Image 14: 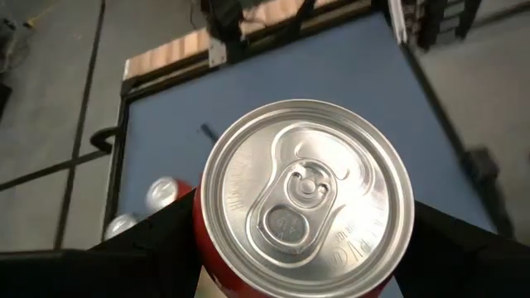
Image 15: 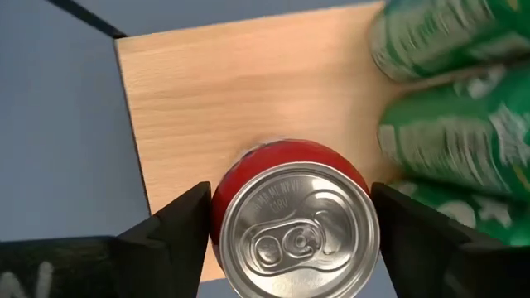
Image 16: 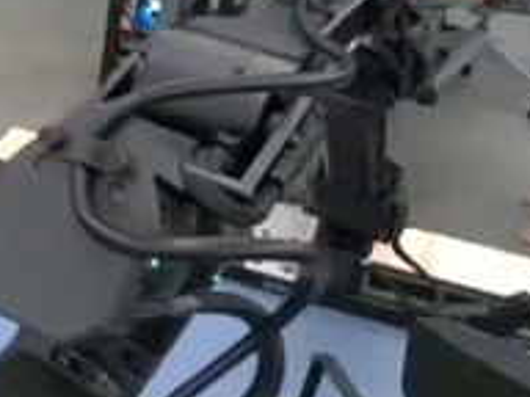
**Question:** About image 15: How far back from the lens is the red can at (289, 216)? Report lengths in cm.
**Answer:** Approx. 8.5 centimetres.

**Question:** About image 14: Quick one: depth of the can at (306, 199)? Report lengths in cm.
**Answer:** Approx. 7.1 centimetres.

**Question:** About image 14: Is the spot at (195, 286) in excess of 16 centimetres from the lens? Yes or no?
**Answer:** No.

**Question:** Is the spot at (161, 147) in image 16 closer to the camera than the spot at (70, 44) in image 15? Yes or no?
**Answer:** No.

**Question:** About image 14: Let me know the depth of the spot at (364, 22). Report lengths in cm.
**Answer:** Approx. 65.6 centimetres.

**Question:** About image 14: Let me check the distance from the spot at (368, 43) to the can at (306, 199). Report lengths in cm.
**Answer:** Approx. 65.5 centimetres.

